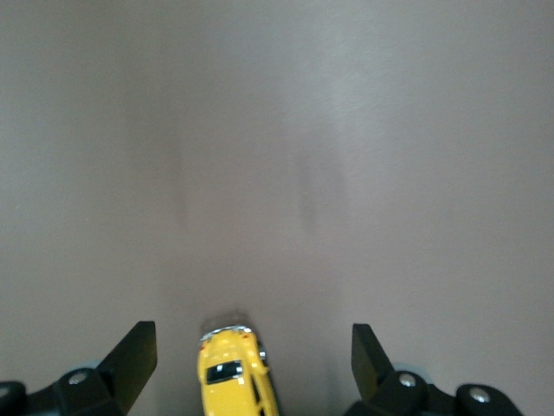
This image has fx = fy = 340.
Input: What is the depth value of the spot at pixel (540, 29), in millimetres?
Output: Somewhere near 224 mm.
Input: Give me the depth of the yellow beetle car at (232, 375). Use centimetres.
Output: About 21.3 cm.
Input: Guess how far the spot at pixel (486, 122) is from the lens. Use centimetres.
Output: Approximately 22.6 cm.
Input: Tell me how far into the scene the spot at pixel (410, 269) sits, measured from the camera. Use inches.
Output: 9.0 in from the camera.
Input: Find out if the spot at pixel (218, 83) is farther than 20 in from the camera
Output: No
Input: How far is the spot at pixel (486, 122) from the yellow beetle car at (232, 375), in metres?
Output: Just about 0.238 m.
